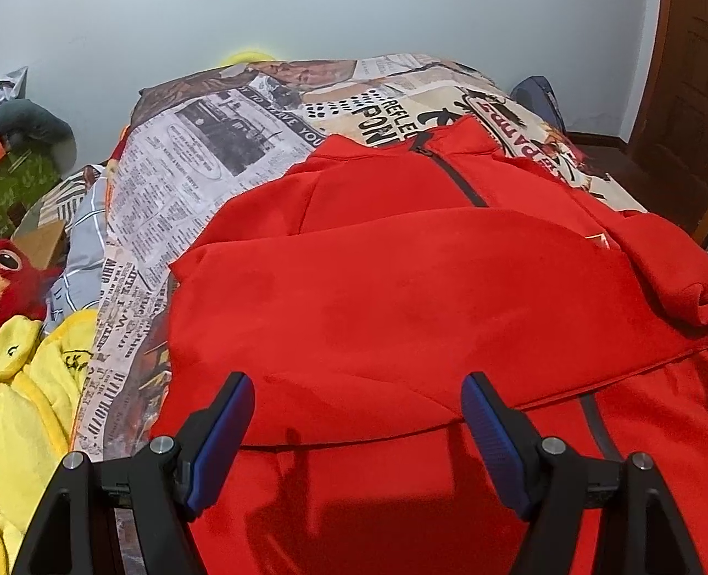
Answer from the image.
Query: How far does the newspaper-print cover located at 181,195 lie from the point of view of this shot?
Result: 35.7 cm or so.
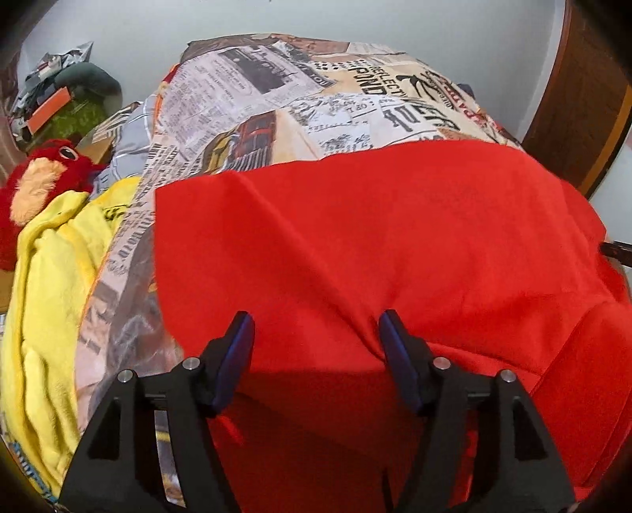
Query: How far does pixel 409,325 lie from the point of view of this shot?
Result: 10.6 cm or so.
